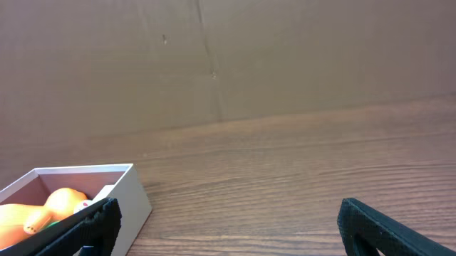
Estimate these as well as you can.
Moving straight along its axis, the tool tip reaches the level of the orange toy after 16.0 cm.
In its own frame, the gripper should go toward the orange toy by 27.8 cm to the left and 17.5 cm down.
